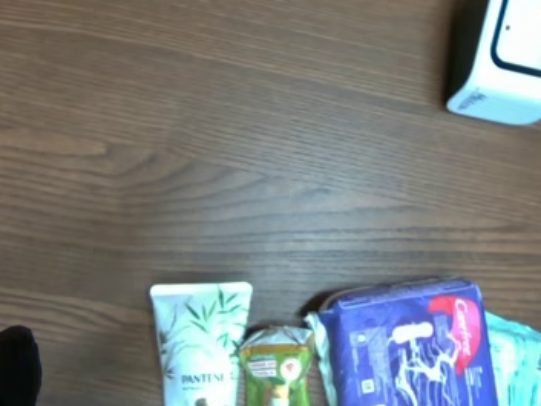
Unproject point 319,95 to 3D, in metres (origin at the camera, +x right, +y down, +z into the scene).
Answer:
(0.044, -0.095, 0.435)

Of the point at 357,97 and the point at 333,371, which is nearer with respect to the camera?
the point at 333,371

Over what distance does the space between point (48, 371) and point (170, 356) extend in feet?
0.310

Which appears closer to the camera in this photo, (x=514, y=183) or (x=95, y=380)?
(x=95, y=380)

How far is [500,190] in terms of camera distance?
449 millimetres

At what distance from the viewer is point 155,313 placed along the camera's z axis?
0.390m

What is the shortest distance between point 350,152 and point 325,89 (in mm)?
60

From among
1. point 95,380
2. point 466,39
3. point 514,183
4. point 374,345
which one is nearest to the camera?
point 374,345

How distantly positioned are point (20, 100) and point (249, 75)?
0.185m

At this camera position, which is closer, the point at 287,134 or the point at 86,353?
the point at 86,353

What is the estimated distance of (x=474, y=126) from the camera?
1.482 feet

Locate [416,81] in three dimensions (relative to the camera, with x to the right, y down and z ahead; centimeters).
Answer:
(13.4, -11.2, 44.8)

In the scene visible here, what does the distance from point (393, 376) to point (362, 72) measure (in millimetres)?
256

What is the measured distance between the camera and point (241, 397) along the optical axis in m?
0.400

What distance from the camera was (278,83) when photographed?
0.431 meters

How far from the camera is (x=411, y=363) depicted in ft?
1.189

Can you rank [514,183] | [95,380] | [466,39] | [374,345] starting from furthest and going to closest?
[514,183], [466,39], [95,380], [374,345]

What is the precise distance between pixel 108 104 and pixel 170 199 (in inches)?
3.69

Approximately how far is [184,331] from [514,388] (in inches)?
10.58

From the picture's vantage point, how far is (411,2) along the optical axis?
0.456 m

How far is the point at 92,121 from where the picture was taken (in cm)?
40.7

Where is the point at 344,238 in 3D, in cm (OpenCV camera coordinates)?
(6.3, 3.0, 42.5)

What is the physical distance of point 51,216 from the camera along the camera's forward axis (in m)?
0.395
